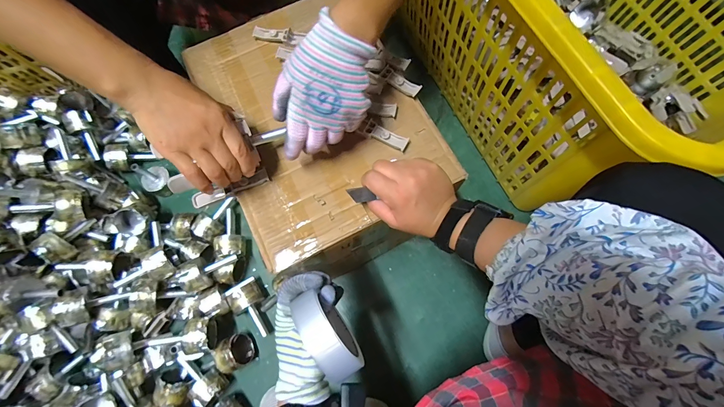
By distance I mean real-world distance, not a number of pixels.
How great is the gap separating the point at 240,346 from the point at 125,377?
0.203 m

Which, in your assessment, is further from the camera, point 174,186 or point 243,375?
point 243,375

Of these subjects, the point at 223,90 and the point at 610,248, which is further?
the point at 223,90

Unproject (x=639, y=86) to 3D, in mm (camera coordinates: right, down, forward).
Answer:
(597, -251, 670)

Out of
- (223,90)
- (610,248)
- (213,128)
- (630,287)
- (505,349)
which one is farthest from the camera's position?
(505,349)

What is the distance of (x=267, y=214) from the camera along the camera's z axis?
15.60 inches

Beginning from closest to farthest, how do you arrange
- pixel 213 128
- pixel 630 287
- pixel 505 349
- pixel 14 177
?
pixel 630 287
pixel 213 128
pixel 505 349
pixel 14 177

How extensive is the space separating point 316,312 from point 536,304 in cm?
20.5

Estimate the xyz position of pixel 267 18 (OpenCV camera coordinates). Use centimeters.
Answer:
(-14.7, -28.6, 48.3)

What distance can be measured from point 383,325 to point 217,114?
0.509 metres

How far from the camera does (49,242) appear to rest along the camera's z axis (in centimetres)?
57.8

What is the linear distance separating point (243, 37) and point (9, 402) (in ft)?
2.644

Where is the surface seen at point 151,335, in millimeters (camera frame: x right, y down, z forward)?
(-407, 255, 602)

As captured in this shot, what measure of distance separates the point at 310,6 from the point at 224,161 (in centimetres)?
29.4

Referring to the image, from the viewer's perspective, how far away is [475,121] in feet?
2.235

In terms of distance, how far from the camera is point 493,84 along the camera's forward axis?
21.51 inches

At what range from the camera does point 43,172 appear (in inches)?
25.11

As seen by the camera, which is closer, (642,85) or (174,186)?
(174,186)

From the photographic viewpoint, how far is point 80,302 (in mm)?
550

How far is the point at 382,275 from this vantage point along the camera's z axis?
26.32 inches

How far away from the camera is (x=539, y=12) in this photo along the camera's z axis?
0.361 metres

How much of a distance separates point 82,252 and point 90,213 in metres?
0.081

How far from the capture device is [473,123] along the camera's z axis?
0.694 m
